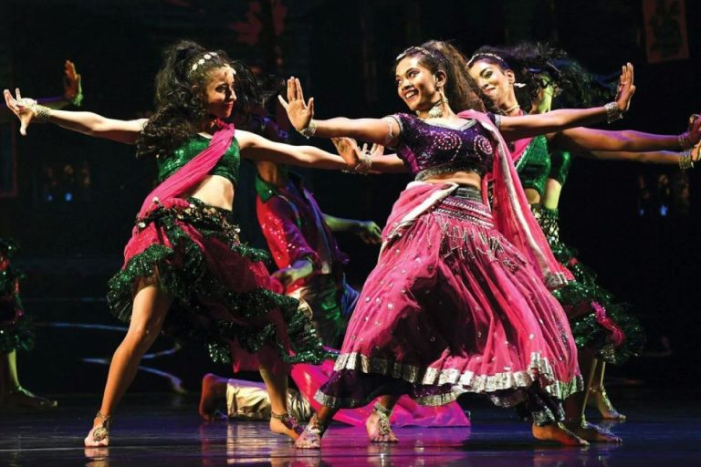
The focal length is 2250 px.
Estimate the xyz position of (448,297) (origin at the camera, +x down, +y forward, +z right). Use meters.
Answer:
(0.21, 7.29, 0.32)

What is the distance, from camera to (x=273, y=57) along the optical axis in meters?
15.0

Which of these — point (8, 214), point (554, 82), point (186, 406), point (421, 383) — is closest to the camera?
point (421, 383)

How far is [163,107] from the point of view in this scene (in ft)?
27.5

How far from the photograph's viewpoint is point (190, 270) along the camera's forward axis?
26.0 feet

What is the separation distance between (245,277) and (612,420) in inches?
86.7

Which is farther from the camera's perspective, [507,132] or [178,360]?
[178,360]

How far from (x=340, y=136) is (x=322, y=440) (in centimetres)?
135

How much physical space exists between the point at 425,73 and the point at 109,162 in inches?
301

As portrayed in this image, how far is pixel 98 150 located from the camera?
15304 mm

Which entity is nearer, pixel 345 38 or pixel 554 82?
pixel 554 82

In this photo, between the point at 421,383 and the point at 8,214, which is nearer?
the point at 421,383

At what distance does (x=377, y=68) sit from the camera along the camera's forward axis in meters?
15.2

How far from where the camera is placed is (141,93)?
14.9 meters

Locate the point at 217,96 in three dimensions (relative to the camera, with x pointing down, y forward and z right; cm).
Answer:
(-52, 844, -50)

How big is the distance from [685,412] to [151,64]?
5928 millimetres

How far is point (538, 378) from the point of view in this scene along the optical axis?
6.97 meters

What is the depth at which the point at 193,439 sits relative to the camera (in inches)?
319

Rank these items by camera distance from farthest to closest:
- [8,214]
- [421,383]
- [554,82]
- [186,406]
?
[8,214] > [186,406] > [554,82] > [421,383]

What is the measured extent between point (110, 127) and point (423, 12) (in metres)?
7.29

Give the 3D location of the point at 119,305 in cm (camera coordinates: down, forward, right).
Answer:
(26, 807, -83)

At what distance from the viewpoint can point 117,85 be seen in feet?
48.8

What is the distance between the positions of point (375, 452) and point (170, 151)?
1.84 metres
